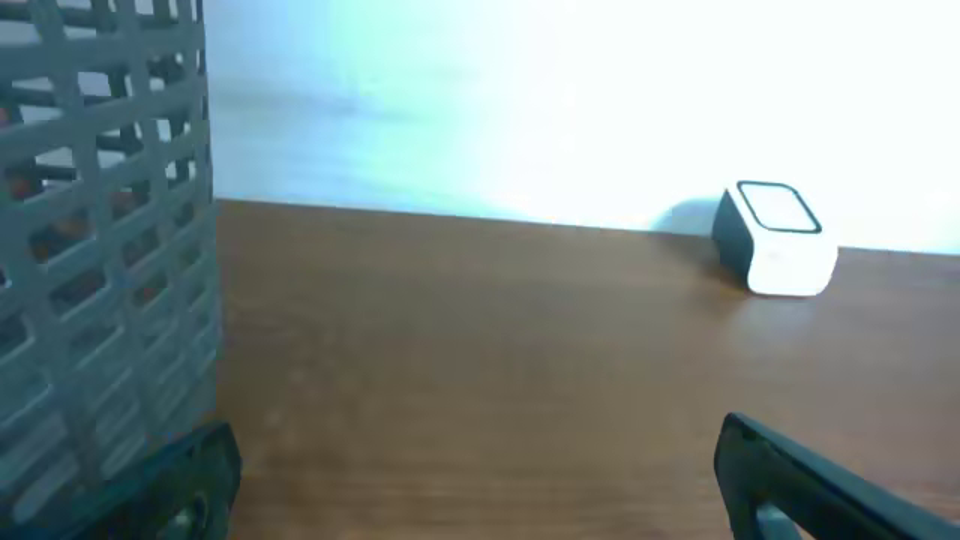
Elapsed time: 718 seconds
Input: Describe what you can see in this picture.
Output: A grey lattice-sided basket stands at the left of a brown surface, a small white block-like object with a dark outline on top sits at the right near a bright pale wall, and dark gripper fingers show at the bottom.
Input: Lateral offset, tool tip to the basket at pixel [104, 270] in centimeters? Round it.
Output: 15 centimeters left
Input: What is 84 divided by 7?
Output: 12
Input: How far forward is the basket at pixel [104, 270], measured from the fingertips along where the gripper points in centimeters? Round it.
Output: 10 centimeters
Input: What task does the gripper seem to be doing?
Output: Possibly reaching toward tabletop items
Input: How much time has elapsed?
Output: 718 seconds have elapsed.
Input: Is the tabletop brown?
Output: Yes, the tabletop is brown.
